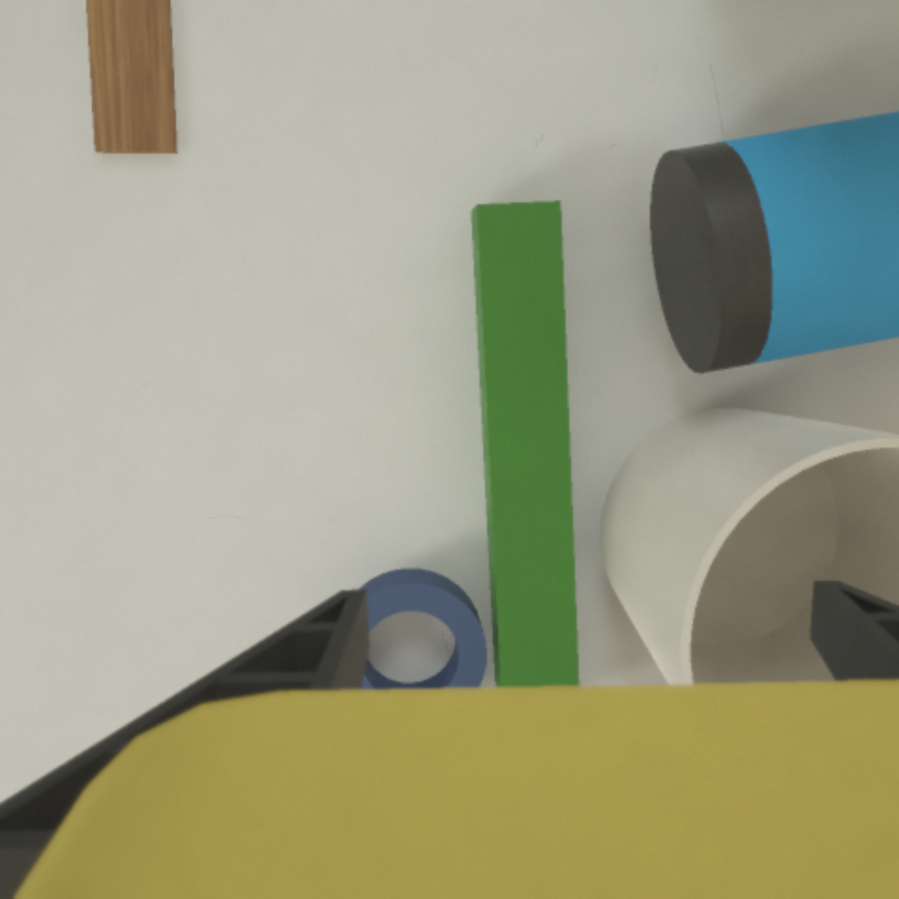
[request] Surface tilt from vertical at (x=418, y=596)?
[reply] 90°
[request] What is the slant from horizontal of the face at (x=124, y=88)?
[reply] 0°
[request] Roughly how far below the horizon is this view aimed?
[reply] 81°
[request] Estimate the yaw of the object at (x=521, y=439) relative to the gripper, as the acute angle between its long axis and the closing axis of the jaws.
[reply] 88°
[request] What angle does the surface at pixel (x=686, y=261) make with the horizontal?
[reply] 90°
